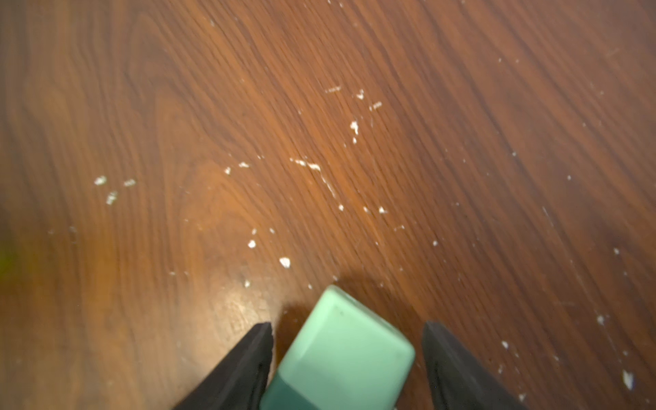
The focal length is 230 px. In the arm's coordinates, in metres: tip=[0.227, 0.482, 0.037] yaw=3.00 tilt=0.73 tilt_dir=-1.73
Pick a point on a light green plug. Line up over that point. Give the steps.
Light green plug: at (340, 351)
Where the gripper would land: (336, 337)
Offset right in the image ≈ 0.001 m
Offset up in the image ≈ -0.001 m
Image right, in the arm's axes = (cos(yaw), sin(yaw)) = (cos(3.00), sin(3.00)) = (-0.990, 0.141)
Image up, in the arm's axes = (-sin(yaw), cos(yaw)) = (-0.141, -0.990)
Move = offset right * image right + offset up * image up = 0.001 * (-0.990, 0.141) + (-0.001) * (-0.141, -0.990) = (-0.001, 0.001) m
Target = tip + move = (0.227, 0.482) + (-0.001, 0.001) = (0.226, 0.483) m
Distance to move = sqrt((-0.001)^2 + 0.001^2) = 0.001 m
Lined up before the move (within 0.02 m)? 0.001 < 0.02, so yes
